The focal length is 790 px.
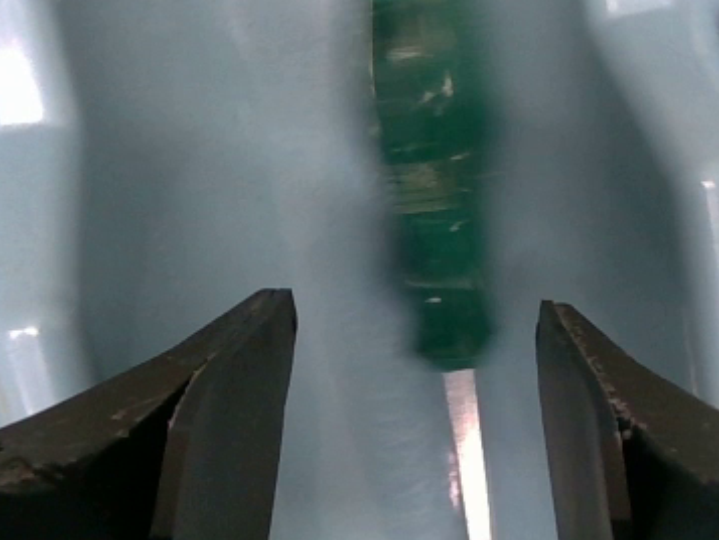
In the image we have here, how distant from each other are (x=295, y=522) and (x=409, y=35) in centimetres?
12.3

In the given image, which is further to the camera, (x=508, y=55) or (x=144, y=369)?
(x=508, y=55)

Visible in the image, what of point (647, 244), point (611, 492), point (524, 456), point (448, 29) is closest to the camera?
point (611, 492)

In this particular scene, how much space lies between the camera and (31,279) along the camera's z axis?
138 mm

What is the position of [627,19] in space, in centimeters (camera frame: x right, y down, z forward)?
(5.3, -4.9, 14.8)

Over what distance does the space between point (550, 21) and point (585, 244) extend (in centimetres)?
5.3

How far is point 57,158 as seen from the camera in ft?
0.467

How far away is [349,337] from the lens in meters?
0.199

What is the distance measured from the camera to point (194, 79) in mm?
184

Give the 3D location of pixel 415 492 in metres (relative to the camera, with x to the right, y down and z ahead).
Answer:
(0.015, 0.057, 0.206)

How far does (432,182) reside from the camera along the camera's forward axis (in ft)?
0.620

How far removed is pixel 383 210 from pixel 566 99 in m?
0.051

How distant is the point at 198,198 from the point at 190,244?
0.011m

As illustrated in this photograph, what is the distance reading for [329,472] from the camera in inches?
7.99

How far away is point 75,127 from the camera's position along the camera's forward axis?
0.475ft

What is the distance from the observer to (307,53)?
18.8cm

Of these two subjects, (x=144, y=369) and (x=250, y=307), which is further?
(x=250, y=307)

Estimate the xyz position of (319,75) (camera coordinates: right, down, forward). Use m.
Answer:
(-0.009, -0.046, 0.188)

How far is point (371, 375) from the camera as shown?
0.200 meters

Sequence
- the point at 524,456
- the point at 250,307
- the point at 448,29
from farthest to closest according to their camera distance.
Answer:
the point at 524,456
the point at 448,29
the point at 250,307

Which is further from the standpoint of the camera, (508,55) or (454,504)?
(454,504)

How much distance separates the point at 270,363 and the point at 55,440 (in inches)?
2.18

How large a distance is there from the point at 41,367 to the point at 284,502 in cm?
8.6
